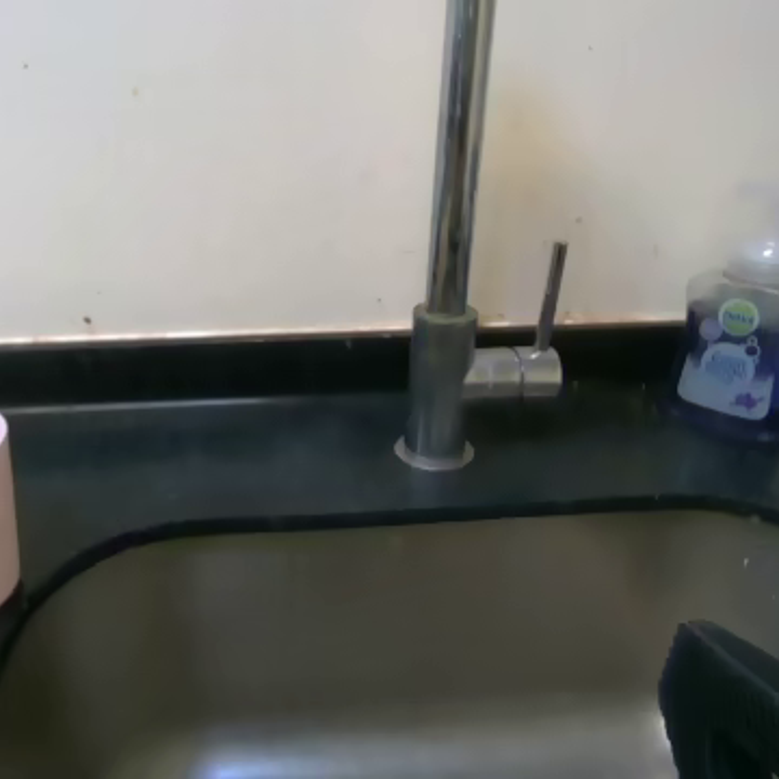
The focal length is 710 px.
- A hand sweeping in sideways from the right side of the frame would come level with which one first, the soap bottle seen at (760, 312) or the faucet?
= the soap bottle
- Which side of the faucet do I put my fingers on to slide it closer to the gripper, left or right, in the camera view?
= right
